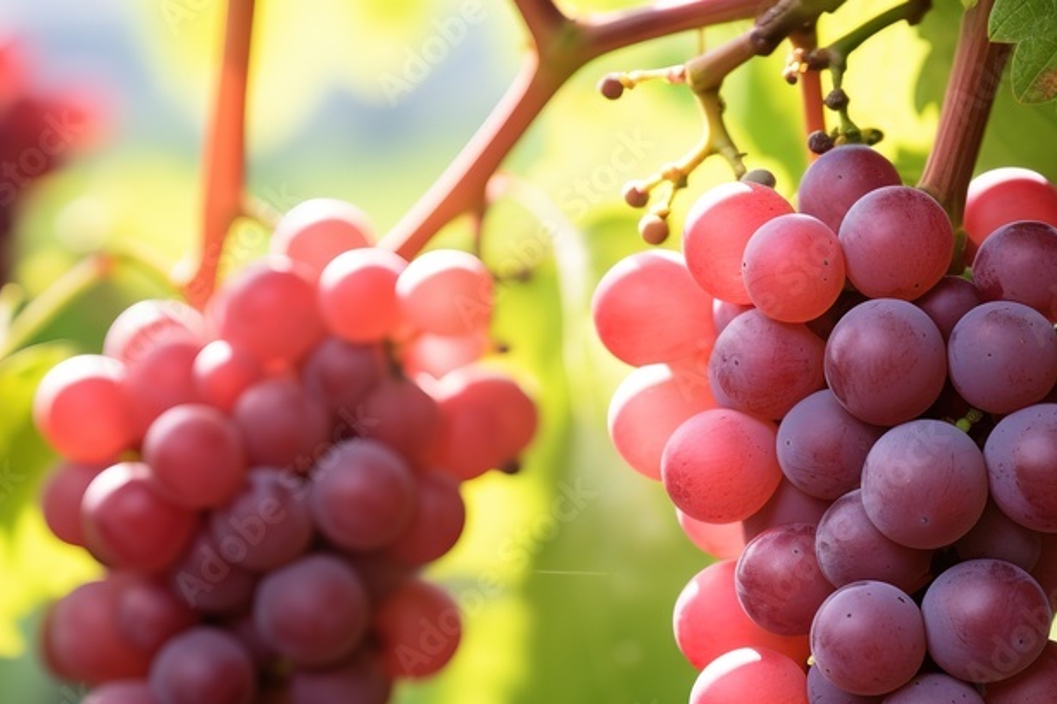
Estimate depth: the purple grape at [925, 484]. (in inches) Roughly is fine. It's about 15 inches away.
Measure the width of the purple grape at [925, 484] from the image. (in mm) Just about 22 millimetres.
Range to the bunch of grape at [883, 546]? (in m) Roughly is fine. Maybe 0.40 metres.
